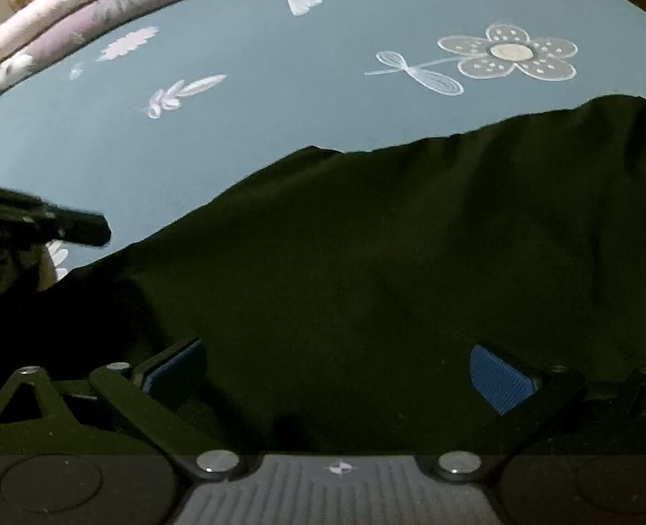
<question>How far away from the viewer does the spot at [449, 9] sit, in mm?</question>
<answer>about 444 millimeters</answer>
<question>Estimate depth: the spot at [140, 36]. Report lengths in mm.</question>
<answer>about 702 millimeters</answer>
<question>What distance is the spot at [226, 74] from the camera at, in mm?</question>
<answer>about 457 millimeters</answer>
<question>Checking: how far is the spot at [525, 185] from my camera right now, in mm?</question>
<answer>about 227 millimeters</answer>
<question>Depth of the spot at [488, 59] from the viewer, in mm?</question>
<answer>about 356 millimeters</answer>
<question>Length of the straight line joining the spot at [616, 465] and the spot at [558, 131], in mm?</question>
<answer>about 247 millimeters</answer>
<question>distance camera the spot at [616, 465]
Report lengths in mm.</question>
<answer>about 46 millimeters</answer>
